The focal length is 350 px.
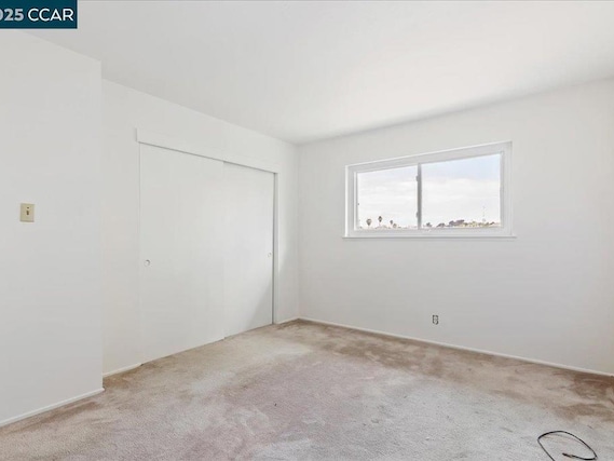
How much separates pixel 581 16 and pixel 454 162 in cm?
181

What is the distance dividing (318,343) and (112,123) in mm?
2909

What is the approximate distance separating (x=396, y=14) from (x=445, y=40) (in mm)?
472

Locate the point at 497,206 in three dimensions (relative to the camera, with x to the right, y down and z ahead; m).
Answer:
(1.91, -0.24, 3.53)

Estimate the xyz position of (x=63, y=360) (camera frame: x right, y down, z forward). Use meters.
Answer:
(-1.68, 0.89, 2.43)

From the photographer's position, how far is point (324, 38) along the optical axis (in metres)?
2.32

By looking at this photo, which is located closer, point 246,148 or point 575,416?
point 575,416

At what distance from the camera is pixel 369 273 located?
435cm

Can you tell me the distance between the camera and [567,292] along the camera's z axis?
3.08m

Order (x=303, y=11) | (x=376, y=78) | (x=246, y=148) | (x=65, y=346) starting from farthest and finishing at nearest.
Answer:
1. (x=246, y=148)
2. (x=376, y=78)
3. (x=65, y=346)
4. (x=303, y=11)

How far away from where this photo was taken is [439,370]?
3057 mm

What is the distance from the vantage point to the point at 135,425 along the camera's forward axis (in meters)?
2.14

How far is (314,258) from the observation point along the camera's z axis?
4.88 meters

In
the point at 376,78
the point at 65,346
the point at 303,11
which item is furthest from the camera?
the point at 376,78

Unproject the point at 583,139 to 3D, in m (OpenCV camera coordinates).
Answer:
(2.36, -0.77, 3.01)

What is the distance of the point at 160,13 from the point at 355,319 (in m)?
3.69

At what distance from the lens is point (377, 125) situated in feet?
13.6

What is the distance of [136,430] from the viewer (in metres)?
2.09

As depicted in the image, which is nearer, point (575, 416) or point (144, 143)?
point (575, 416)

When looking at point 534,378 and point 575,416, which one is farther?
point 534,378

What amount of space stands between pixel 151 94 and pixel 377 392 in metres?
3.21

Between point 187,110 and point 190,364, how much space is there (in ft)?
8.11

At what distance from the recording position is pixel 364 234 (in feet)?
14.6
